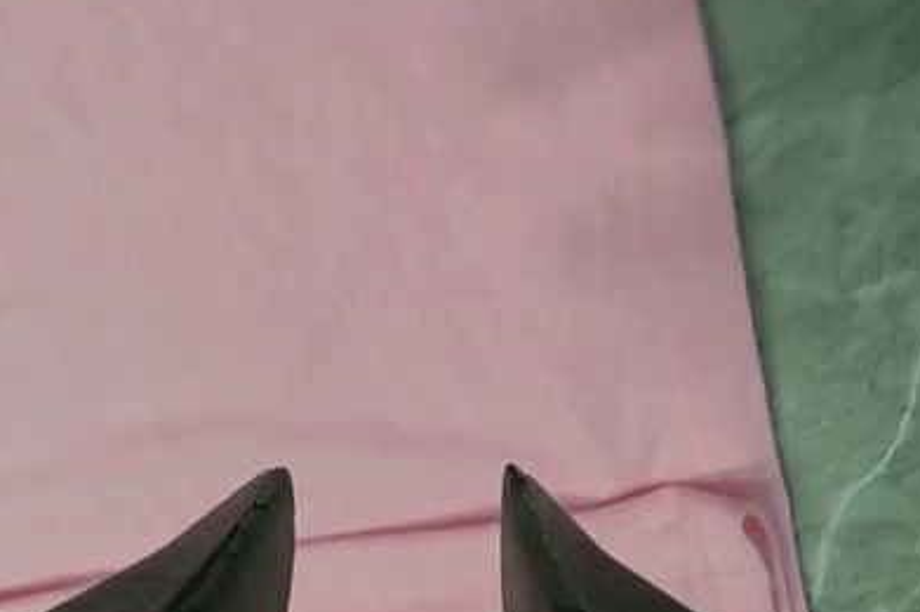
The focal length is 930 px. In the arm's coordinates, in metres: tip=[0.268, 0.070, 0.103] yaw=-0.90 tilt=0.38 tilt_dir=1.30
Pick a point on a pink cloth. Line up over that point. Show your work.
Pink cloth: pixel (121, 165)
Spot straight below the gripper: (496, 247)
Gap right in the image ≈ -0.098 m
Gap up in the image ≈ 0.014 m
Image right, in the arm's axes = (cos(yaw), sin(yaw)) = (cos(-0.90), sin(-0.90)) = (0.622, -0.783)
Image up, in the arm's axes = (-sin(yaw), cos(yaw)) = (0.783, 0.622)
Move = gap right * image right + gap up * image up = -0.098 * (0.622, -0.783) + 0.014 * (0.783, 0.622) = (-0.050, 0.085) m
Target = tip + move = (0.268, 0.070) + (-0.050, 0.085) = (0.218, 0.155) m
Distance to move = sqrt((-0.050)^2 + 0.085^2) = 0.099 m
Lined up before moving (within 0.02 m)? 0.099 >= 0.02, so no
